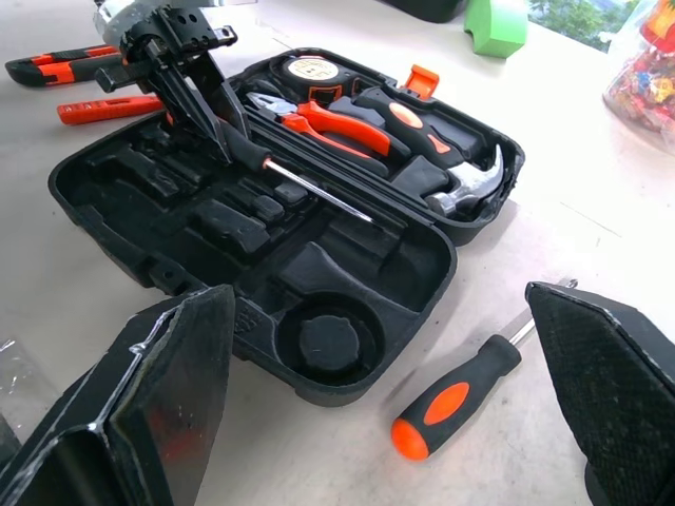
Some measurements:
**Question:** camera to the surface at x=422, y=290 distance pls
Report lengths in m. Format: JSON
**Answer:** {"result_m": 0.251}

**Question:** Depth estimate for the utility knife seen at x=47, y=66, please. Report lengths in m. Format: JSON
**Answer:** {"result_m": 0.334}

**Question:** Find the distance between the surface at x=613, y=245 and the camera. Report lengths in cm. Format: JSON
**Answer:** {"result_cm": 31.6}

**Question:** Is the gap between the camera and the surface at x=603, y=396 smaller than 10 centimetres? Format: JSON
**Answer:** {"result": true}

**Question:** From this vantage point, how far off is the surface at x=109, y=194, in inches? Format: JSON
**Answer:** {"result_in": 10.4}

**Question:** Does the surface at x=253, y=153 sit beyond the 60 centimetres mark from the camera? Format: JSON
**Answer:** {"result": false}

